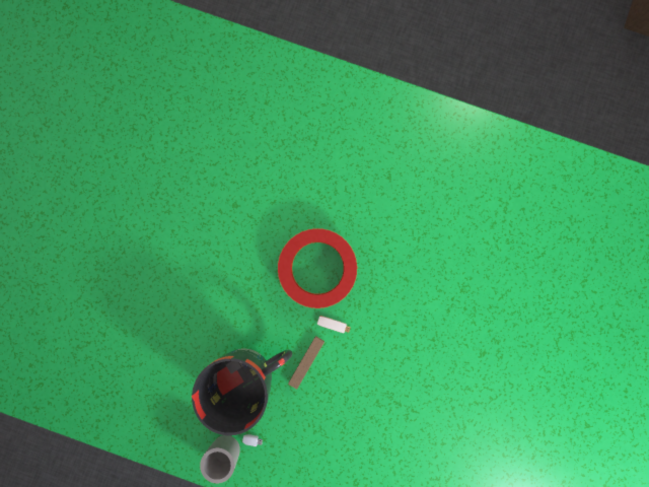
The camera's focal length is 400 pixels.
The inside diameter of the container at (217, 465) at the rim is 37 mm.
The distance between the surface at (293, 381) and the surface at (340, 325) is 105 mm.
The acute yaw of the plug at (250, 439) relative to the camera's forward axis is 79°.
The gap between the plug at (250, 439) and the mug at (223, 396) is 40 mm.
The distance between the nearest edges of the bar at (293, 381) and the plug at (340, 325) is 17 mm.
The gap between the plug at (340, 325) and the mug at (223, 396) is 56 mm.
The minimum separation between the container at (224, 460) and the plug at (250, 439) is 7 mm.
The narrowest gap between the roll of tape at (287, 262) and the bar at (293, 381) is 43 mm.
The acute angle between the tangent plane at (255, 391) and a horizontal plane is 0°.
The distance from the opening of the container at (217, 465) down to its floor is 43 mm.
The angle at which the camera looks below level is 87°.
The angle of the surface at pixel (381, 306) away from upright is 90°.
